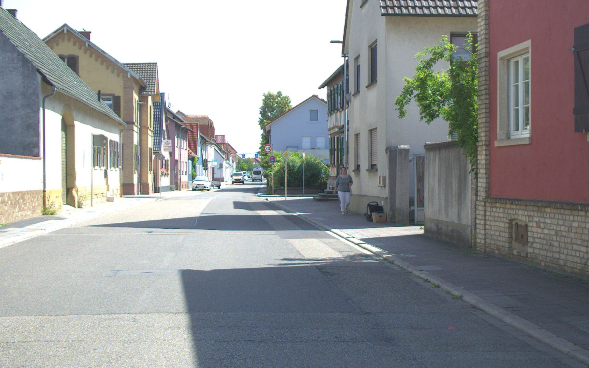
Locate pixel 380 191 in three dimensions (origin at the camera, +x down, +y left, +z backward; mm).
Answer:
(340, -2764, -32913)

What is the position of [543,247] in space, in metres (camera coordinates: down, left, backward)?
(0.99, -3.73, -15.62)

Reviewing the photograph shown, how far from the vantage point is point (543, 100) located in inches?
624

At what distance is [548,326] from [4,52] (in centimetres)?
2844

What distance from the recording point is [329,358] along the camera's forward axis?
860 centimetres

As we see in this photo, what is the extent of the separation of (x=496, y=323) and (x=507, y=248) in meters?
6.76

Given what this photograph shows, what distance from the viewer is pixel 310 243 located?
2200 centimetres

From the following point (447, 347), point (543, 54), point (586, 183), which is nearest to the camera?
point (447, 347)

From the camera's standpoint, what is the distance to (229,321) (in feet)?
34.5

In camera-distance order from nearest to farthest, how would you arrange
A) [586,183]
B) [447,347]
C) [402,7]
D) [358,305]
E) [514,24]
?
[447,347] → [358,305] → [586,183] → [514,24] → [402,7]

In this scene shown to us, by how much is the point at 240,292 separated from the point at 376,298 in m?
1.74

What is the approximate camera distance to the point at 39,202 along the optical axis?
108 feet

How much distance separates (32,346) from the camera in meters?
9.00

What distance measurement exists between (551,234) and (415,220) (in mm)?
12378

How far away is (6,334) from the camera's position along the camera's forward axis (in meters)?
9.69

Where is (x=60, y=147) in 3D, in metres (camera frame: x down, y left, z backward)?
(-1.15, 8.24, -37.37)

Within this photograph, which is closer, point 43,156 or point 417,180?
point 417,180

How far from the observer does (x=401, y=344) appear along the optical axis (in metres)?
9.31

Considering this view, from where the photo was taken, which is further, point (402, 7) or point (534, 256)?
point (402, 7)

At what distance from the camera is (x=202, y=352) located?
870cm

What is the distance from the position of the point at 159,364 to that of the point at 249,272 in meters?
7.70

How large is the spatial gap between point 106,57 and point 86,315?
208 feet

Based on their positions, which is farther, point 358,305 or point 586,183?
point 586,183
